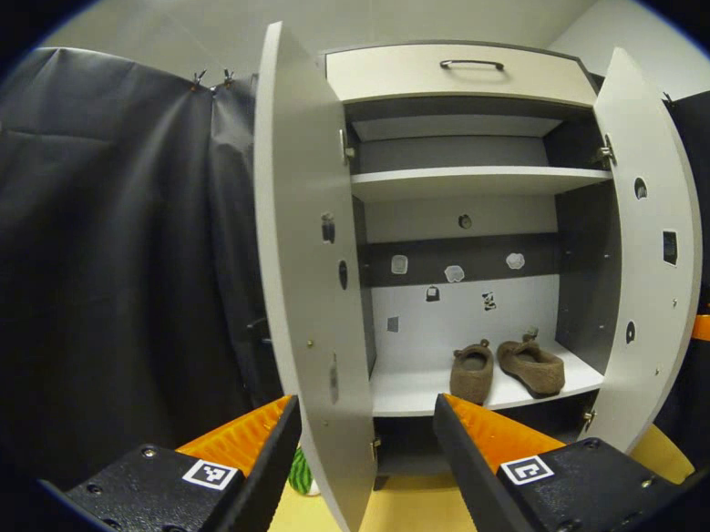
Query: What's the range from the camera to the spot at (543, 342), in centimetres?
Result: roughly 63 cm
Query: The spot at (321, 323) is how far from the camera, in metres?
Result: roughly 0.26 m
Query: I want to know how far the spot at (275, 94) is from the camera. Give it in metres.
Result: roughly 0.18 m
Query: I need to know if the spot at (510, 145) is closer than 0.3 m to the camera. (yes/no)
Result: no
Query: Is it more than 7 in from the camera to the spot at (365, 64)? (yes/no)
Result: yes
